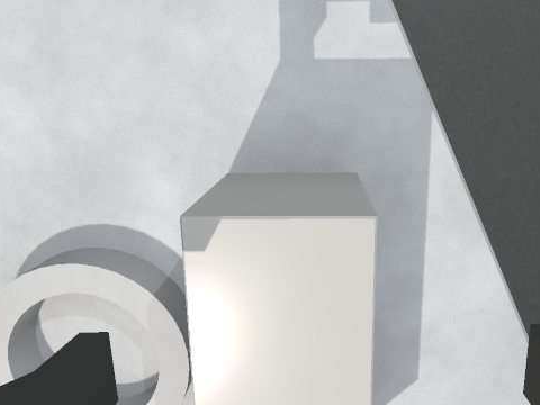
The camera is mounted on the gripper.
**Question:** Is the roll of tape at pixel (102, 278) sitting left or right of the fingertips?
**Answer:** Left.

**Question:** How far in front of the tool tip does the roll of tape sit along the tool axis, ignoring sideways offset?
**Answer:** 10.3 centimetres.

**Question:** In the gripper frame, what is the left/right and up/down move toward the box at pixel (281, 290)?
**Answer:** Left: 1.2 centimetres and up: 0.1 centimetres.

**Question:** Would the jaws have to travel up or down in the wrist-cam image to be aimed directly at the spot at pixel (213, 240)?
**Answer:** Up.

